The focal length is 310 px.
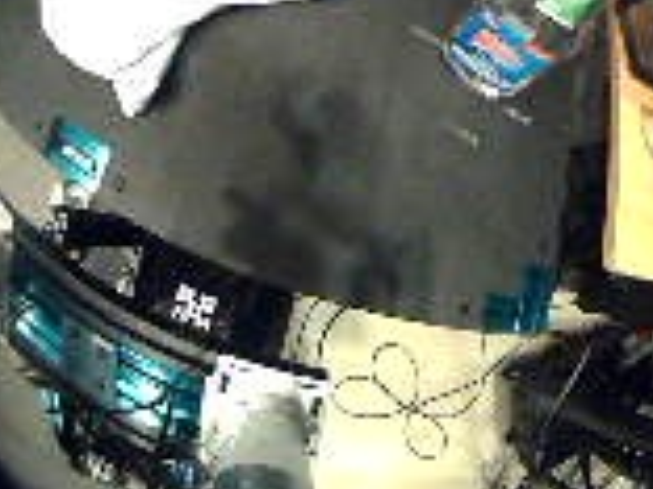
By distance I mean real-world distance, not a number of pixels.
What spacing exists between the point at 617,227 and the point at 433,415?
1.130 metres

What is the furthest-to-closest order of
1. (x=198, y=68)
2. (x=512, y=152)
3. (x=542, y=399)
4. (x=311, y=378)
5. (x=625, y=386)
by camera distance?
1. (x=625, y=386)
2. (x=542, y=399)
3. (x=311, y=378)
4. (x=512, y=152)
5. (x=198, y=68)

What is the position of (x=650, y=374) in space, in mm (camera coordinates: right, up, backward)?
(1523, -869, -1059)

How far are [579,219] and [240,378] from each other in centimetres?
146.8

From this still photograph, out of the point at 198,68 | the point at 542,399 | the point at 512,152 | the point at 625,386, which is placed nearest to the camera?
the point at 198,68

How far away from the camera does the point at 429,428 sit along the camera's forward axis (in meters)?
1.244

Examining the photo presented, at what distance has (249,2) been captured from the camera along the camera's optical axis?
0.282 meters

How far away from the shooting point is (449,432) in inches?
49.32

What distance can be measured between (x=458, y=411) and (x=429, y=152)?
1287 millimetres

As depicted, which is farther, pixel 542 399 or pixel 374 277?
pixel 542 399

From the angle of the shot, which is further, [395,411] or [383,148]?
[395,411]

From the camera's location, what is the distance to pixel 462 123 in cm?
31.8

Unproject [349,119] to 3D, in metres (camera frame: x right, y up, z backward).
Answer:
(0.018, 0.125, -0.310)

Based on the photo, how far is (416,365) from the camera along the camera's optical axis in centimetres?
119.7

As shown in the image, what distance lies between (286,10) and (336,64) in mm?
88

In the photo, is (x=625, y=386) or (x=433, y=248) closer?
(x=433, y=248)

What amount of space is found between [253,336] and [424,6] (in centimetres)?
71.1

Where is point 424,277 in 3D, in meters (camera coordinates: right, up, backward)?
(0.097, -0.037, -0.322)

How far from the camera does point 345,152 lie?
31.1cm

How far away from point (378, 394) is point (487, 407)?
0.508 m

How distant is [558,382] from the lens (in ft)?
2.989

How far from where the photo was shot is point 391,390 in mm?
1203

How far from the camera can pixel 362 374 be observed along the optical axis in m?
1.182
